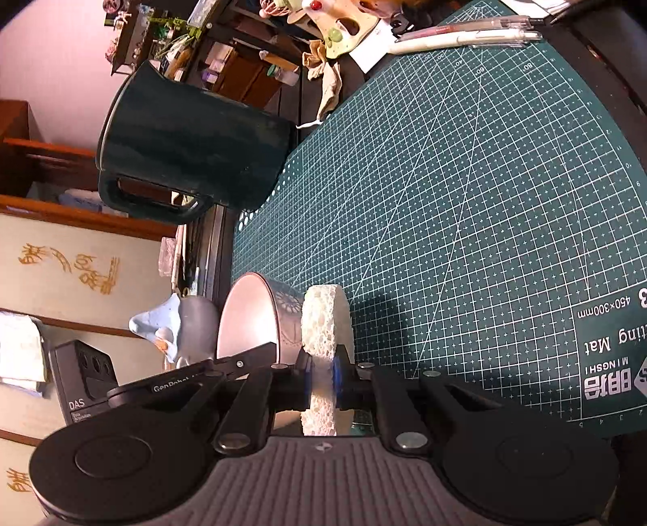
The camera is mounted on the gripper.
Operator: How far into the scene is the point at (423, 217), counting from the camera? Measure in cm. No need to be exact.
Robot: 17
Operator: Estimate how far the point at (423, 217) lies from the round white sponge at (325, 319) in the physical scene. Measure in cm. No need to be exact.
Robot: 9
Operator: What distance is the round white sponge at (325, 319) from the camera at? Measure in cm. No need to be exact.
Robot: 13
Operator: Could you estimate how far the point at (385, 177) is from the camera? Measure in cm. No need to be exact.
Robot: 21
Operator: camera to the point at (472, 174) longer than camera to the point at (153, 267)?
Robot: no
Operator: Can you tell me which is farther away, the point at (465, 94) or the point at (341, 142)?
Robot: point at (341, 142)
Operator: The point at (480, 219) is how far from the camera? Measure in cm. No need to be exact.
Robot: 14
